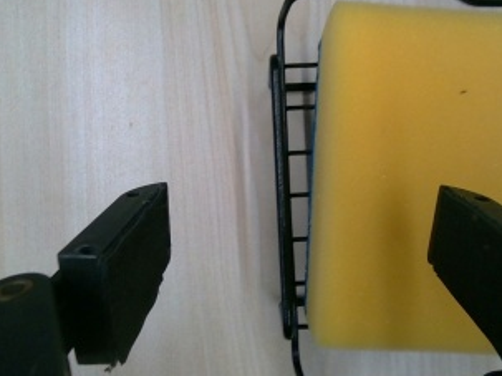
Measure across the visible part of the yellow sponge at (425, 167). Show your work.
Real size ≈ 11.2 cm
Edge pixels: (416, 347), (434, 10)
Size in pixels = √((434 - 416)² + (347 - 10)²) = 337 px
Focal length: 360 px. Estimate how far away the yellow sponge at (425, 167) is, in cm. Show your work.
Distance = focal length × real size / size in pixels = 360 × 11.2 / 337 = 12.0 cm
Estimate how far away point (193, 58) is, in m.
0.179
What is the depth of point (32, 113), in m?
0.176
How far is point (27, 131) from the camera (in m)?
0.176
